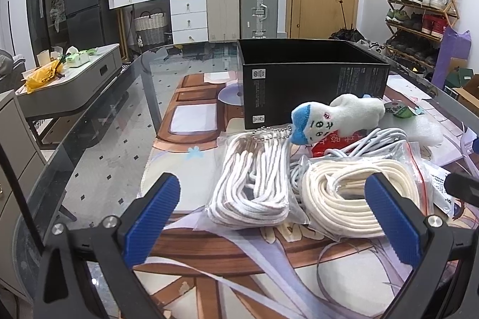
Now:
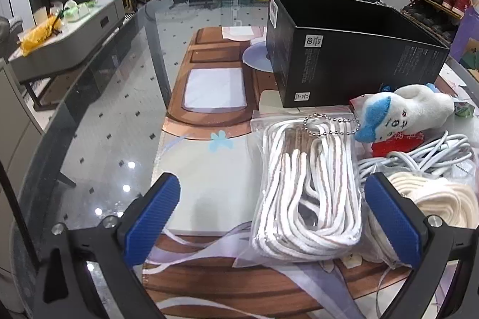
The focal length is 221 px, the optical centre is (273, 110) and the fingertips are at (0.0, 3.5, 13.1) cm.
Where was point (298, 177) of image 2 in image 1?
[244, 167]
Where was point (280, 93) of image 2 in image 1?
[244, 119]
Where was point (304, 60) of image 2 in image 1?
[254, 89]
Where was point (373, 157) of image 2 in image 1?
[313, 157]
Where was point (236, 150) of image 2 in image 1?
[205, 158]
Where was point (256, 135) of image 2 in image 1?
[221, 148]
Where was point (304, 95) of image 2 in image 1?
[260, 118]
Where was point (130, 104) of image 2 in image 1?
[129, 149]
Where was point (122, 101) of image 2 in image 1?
[121, 146]
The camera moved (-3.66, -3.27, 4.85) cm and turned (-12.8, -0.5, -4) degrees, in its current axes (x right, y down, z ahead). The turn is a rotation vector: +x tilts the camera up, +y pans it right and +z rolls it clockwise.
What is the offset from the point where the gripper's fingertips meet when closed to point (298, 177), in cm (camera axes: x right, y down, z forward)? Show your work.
In image 1: (244, 167)
Lens distortion: small
Corrected for the turn = (244, 167) rotated by (12.8, 0.5, 4) degrees = (245, 114)
Parallax in y = 114 - 177 = -63 px
Pixels from centre = 114 - 110 = 4 px
Depth = (focal length · move down - pixels from centre · move ahead) / parallax = (221 · (-3.27) - 4 · 4.85) / (-63) = (-722.67 - 19.4) / (-63) = -742.07 / (-63) = 11.8 cm
Right of the camera = (x - centre x) · depth / focal length = (298 - 273) · 11.8 / 221 = 1.3 cm
Down from the camera = (y - centre y) · depth / focal length = (177 - 110) · 11.8 / 221 = 3.6 cm
Offset = (right, down, depth) - fingertips = (1.3, 3.6, 11.8) - (0.0, 3.5, 13.1) = (1.3, 0.1, -1.3) cm
If I closed now, would that point be between the fingertips? yes
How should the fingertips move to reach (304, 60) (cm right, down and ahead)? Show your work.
In image 1: (254, 89)
Lens distortion: small
Corrected for the turn = (254, 89) rotated by (12.8, 0.5, 4) degrees = (258, 36)
Parallax in x = 258 - 304 = -46 px
Pixels from centre = 258 - 273 = -15 px
Depth = (focal length · move right - pixels from centre · move ahead) / parallax = (221 · (-3.66) - (-15) · 4.85) / (-46) = (-808.86 - (-72.75)) / (-46) = -736.11 / (-46) = 16.0 cm
Right of the camera = (x - centre x) · depth / focal length = (304 - 273) · 16.0 / 221 = 2.2 cm
Down from the camera = (y - centre y) · depth / focal length = (60 - 110) · 16.0 / 221 = -3.6 cm
Offset = (right, down, depth) - fingertips = (2.2, -3.6, 16.0) - (0.0, 3.5, 13.1) = (2.2, -7.1, 2.9) cm
If I closed now, would that point be between the fingertips? no
